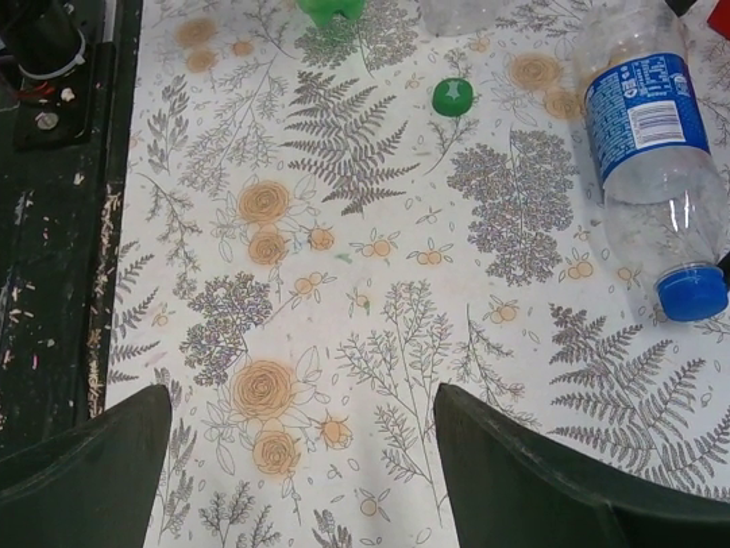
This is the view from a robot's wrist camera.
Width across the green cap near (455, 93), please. about 29 mm
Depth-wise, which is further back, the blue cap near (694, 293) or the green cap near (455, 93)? the green cap
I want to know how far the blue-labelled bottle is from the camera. about 295 mm
